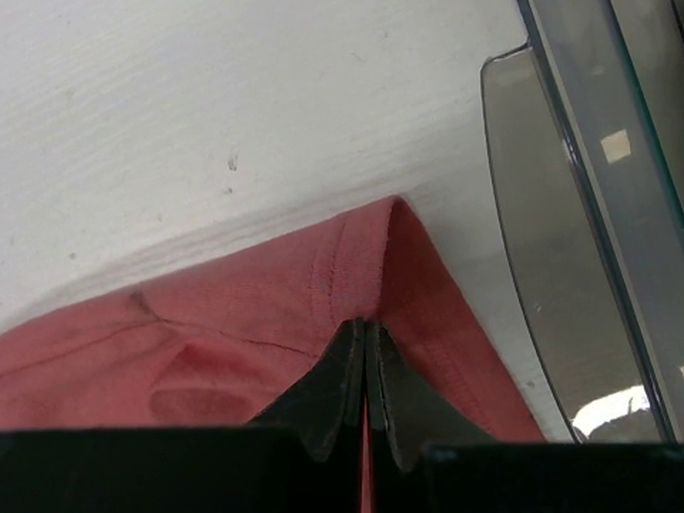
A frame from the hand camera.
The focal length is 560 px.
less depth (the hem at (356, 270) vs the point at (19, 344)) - The hem at (356, 270)
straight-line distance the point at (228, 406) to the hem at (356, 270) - 70 mm
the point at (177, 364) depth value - 196 mm
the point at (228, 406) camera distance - 195 mm
